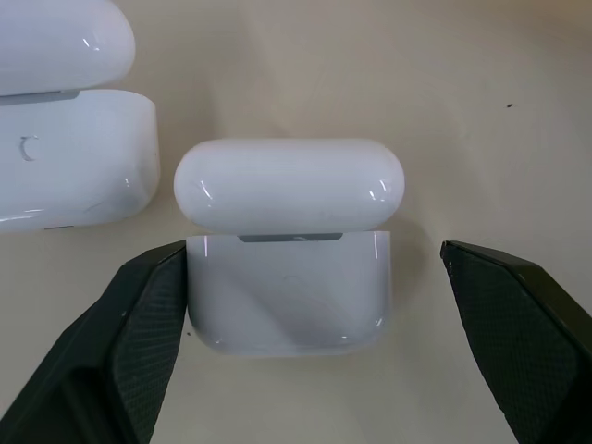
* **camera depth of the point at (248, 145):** 7 centimeters
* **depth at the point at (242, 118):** 11 centimeters
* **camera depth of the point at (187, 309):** 9 centimeters
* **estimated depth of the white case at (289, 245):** 8 centimeters
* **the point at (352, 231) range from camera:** 8 centimeters
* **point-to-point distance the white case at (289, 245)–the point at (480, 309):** 4 centimeters
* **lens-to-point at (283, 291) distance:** 8 centimeters
